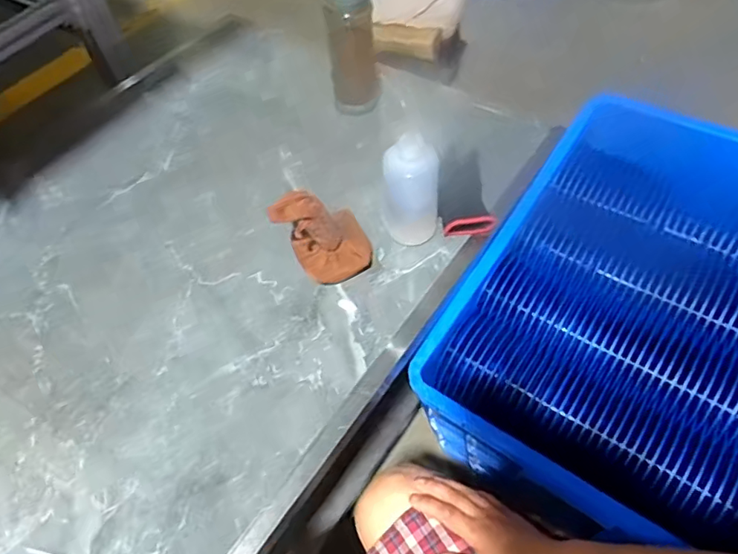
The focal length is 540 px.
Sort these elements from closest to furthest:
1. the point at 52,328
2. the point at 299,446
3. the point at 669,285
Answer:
1. the point at 299,446
2. the point at 52,328
3. the point at 669,285

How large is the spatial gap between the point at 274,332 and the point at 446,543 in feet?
1.060

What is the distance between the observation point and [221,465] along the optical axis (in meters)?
0.600

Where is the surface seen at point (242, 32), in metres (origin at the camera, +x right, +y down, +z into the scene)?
(-0.281, -0.543, 1.195)

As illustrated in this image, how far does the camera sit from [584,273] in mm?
836

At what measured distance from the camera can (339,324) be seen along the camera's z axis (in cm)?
69.8

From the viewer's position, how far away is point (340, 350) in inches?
26.63

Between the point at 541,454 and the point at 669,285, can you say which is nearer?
the point at 541,454

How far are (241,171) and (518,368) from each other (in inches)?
21.15

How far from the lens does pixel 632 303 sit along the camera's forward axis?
0.808m

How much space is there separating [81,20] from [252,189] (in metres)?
0.667

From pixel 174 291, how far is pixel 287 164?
0.290m

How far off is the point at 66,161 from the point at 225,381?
1.858 feet

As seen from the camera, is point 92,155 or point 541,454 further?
point 92,155

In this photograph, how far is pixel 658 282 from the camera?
0.809 meters

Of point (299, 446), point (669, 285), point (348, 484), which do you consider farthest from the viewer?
point (348, 484)

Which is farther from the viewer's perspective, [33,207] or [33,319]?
[33,207]

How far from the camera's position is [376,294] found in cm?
72.4

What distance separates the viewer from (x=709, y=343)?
750 millimetres

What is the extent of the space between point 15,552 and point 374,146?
0.724m

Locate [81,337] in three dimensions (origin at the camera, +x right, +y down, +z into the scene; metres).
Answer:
(-0.381, 0.080, 0.713)

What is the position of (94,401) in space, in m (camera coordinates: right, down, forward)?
(-0.333, 0.152, 0.654)

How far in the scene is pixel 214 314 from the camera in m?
0.720
